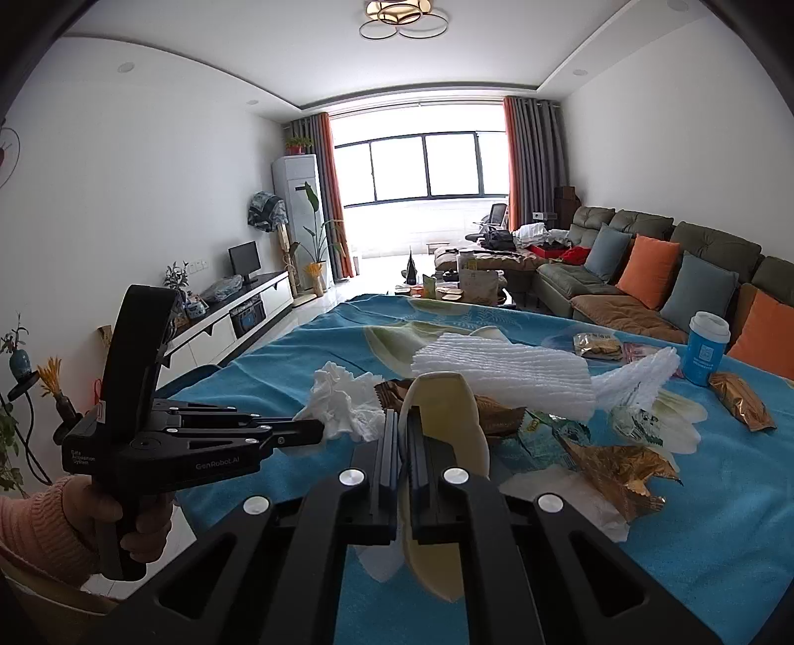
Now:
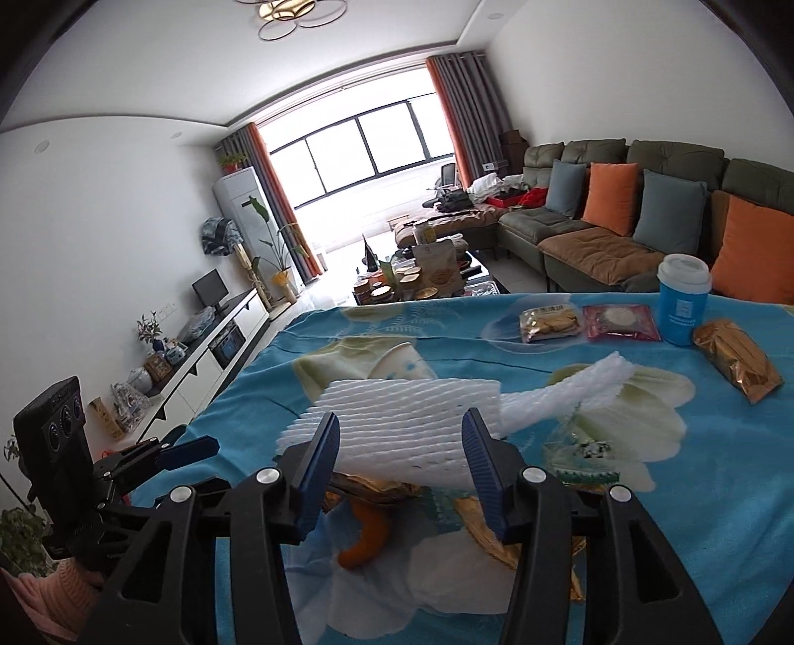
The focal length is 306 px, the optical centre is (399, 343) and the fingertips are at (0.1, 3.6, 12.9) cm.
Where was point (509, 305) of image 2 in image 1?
[565, 327]
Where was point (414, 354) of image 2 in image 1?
[501, 335]
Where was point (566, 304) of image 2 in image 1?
[612, 336]
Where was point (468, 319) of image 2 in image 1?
[528, 330]
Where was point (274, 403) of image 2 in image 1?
[338, 358]
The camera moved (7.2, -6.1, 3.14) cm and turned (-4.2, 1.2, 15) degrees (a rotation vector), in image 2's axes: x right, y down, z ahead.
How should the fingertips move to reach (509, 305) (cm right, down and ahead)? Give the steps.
Same point in image 1: (565, 327)
Lens distortion: too large to triangulate
Depth by eye ≈ 34.2 cm
Right of the camera ≈ 13.0 cm
Down from the camera ≈ -4.5 cm
Offset = (right, down, depth) − fingertips = (13.0, -4.5, 34.2) − (0.1, 3.6, 12.9) = (12.9, -8.1, 21.3) cm
Would the fingertips close on that exact spot? no
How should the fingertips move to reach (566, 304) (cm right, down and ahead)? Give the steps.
Same point in image 1: (612, 336)
Lens distortion: too large to triangulate
Depth by eye ≈ 30.0 cm
Right of the camera ≈ 18.5 cm
Down from the camera ≈ -4.4 cm
Offset = (right, down, depth) − fingertips = (18.5, -4.4, 30.0) − (0.1, 3.6, 12.9) = (18.4, -8.0, 17.1) cm
Would the fingertips close on that exact spot? no
